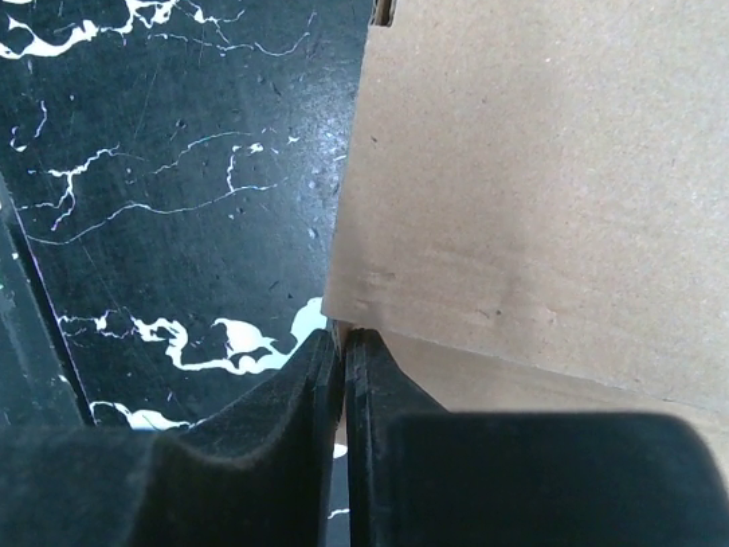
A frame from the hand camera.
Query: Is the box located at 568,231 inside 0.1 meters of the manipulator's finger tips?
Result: Yep.
